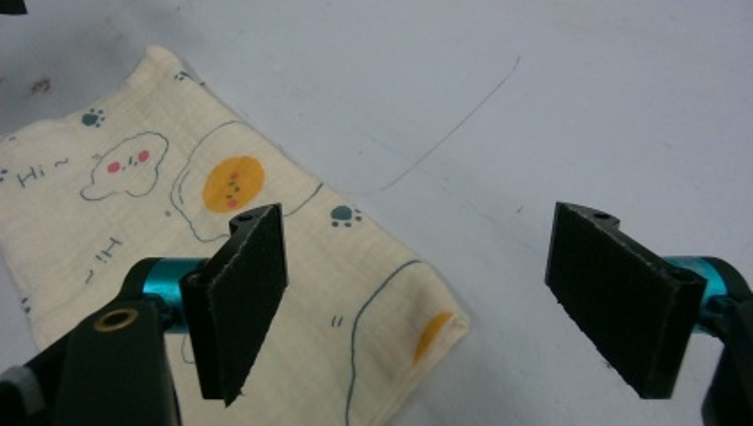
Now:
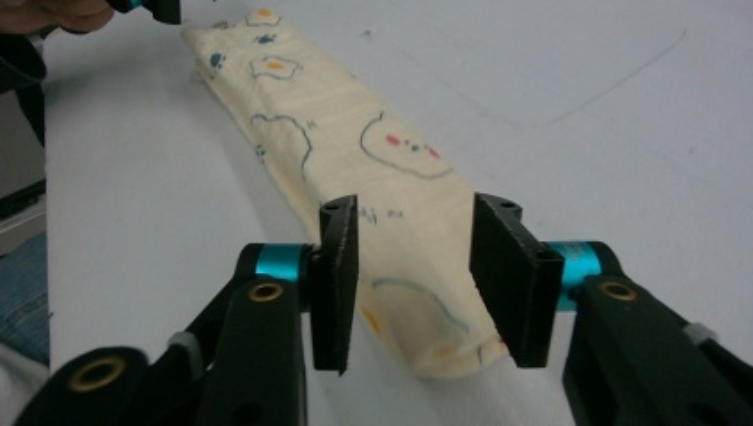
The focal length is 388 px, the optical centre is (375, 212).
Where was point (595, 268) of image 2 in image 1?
on the gripper
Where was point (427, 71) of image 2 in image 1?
[263, 129]
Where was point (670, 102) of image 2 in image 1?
[502, 148]
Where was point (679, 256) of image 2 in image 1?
[502, 345]
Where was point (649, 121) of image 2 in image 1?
[481, 175]
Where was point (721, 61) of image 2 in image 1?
[550, 93]
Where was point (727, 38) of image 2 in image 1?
[555, 64]
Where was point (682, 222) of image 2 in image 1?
[507, 301]
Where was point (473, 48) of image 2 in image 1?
[312, 95]
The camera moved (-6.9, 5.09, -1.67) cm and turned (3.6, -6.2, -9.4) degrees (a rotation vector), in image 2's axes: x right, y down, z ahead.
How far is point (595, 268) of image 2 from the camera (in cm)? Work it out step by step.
Match in image 1: it moves with the camera, so can't triangulate
Depth by eye: about 7.1 cm
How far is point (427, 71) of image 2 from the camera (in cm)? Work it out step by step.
Match in image 1: (263, 129)
Lens distortion: small
Without the rotation = (263, 129) rotated by (-3.6, 6.2, 9.4) degrees = (321, 143)
Parallax in x = 321 - 427 = -106 px
Pixels from centre = 321 - 375 = -54 px
Depth = (focal length * move right - pixels from centre * move ahead) / parallax = (388 * (-6.9) - (-54) * (-1.67)) / (-106) = (-2677.2 - 90.18) / (-106) = -2767.38 / (-106) = 26.1 cm
